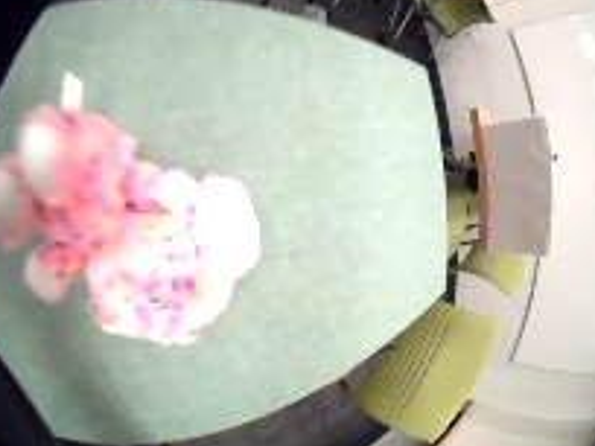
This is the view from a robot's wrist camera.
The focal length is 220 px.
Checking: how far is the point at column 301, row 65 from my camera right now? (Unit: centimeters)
about 17.7cm
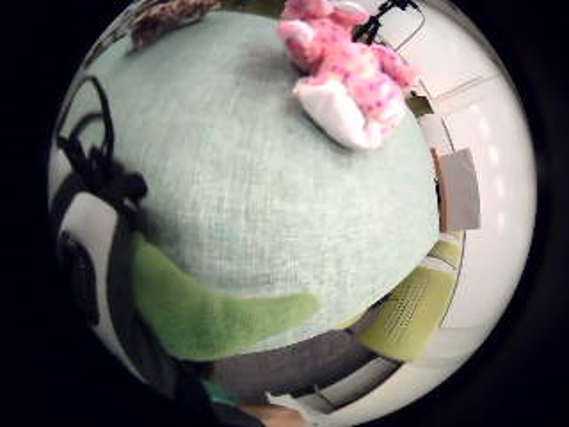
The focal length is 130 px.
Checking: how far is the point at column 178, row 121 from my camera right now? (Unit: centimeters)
about 6.1cm
